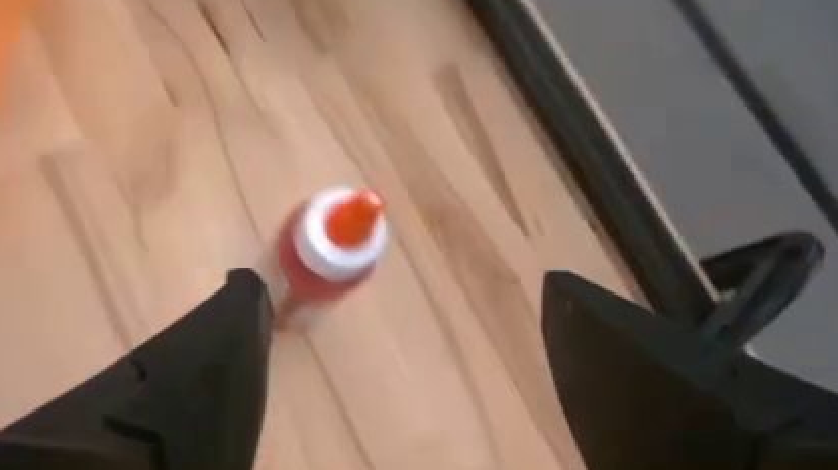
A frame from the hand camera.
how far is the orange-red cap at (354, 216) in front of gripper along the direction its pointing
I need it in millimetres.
Close to 87 mm.

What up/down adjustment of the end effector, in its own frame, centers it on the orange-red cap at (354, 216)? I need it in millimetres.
The gripper should go 24 mm down.

